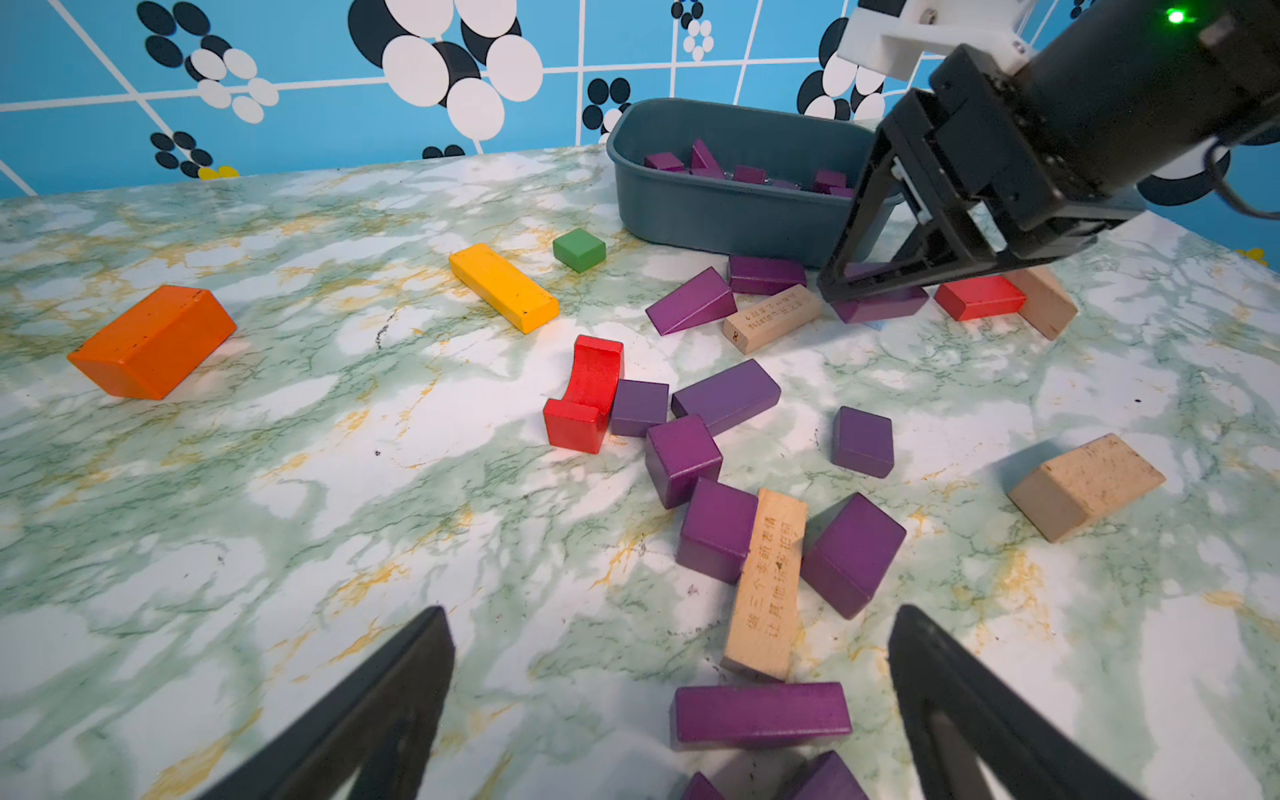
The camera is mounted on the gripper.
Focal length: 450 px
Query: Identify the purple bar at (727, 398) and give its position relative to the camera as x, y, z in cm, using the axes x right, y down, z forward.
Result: 3.9, 1.3, 26.5
